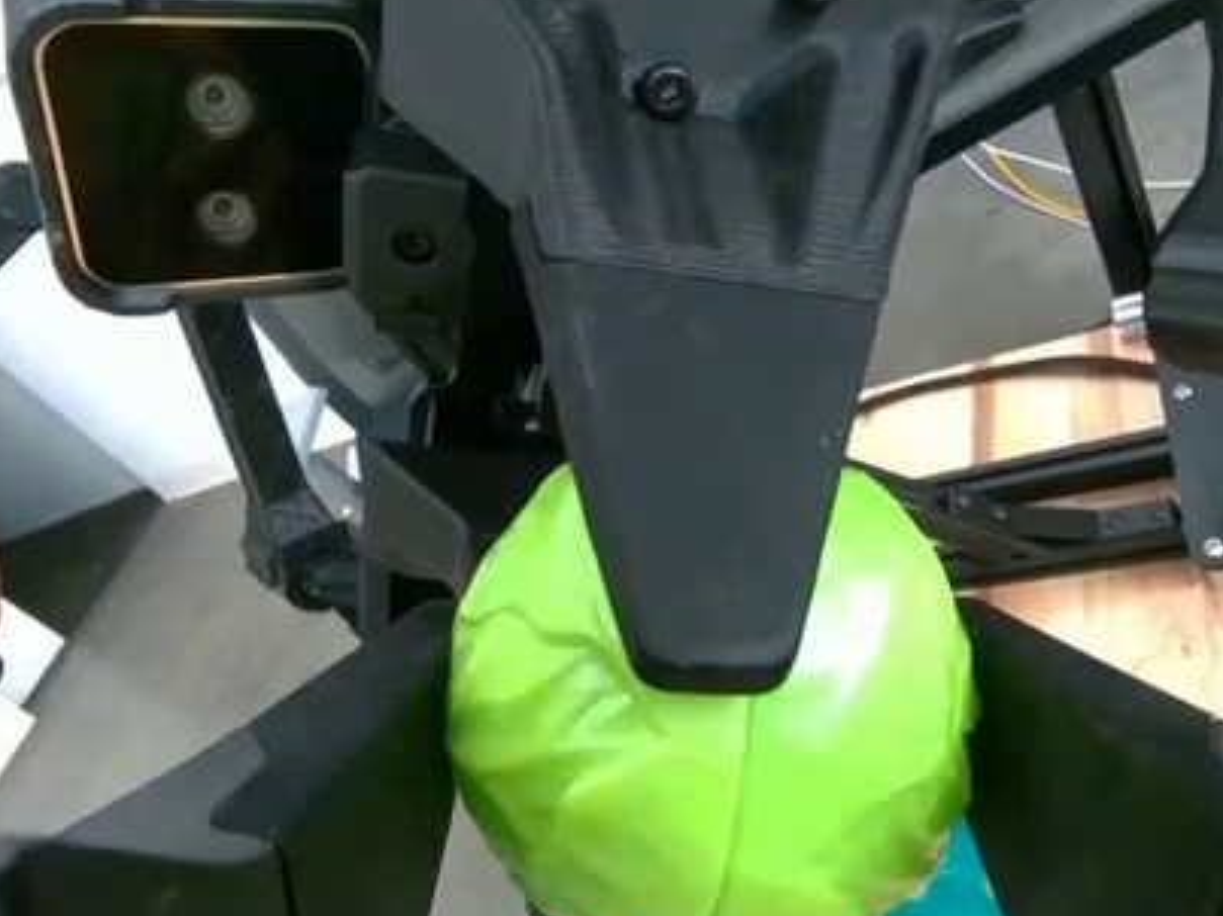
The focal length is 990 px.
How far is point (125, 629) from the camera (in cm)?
346.0
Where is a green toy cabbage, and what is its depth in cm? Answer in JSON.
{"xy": [708, 823], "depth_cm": 8.2}
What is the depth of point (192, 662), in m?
3.021
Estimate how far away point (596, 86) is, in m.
0.080
